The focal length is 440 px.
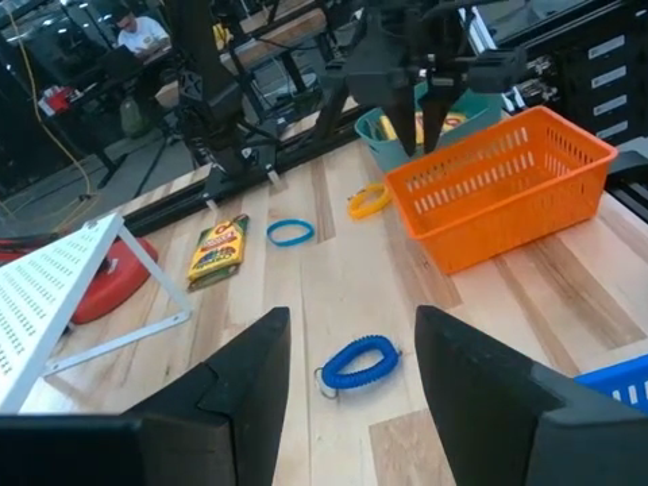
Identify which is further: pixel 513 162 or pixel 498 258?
pixel 513 162

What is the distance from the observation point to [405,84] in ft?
1.085

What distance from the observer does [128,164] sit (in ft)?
13.041

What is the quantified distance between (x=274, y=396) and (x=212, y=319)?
0.391 meters

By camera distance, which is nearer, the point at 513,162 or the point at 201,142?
the point at 513,162

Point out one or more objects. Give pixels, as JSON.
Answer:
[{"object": "teal container", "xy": [381, 128]}]

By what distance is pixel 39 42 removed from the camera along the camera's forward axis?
3.667 meters

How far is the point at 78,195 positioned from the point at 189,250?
374.6 cm

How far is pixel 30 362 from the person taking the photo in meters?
0.260

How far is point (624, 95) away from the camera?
61.8cm

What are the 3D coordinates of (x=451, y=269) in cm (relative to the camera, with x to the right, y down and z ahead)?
(10.3, 2.1, 35.5)

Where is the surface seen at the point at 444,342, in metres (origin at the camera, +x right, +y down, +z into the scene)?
(0.024, 0.020, 0.087)

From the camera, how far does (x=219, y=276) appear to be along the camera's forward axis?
51.3 cm

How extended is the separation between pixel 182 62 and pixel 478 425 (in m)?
0.592

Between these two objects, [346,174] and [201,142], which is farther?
[201,142]

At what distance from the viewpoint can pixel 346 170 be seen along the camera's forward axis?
22.89 inches

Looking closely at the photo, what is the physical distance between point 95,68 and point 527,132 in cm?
428.9

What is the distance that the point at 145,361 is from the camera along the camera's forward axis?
44.8cm
